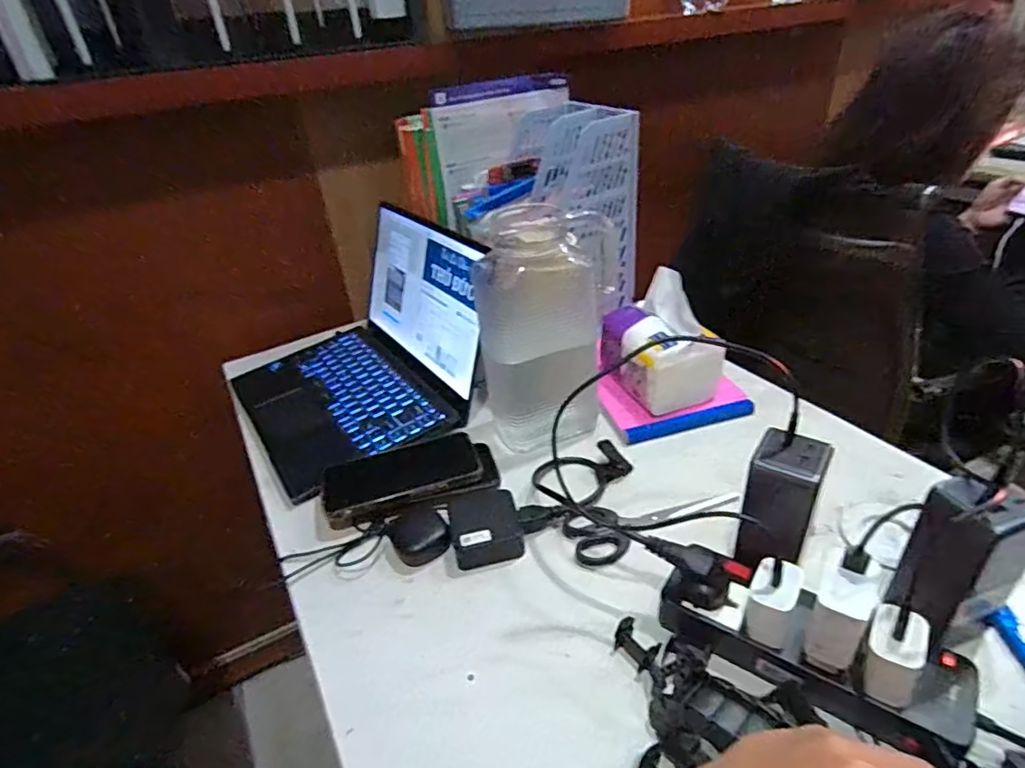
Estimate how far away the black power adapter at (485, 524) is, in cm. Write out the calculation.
Edge pixels: (476, 490), (493, 565)
Actual size ≈ 7.1 cm
Apparent size = √((493 − 476)² + (565 − 490)²) = 77 px
Focal length ≈ 570 px
Depth = focal length × actual size / apparent size = 570 × 7.1 / 77 = 52.6 cm
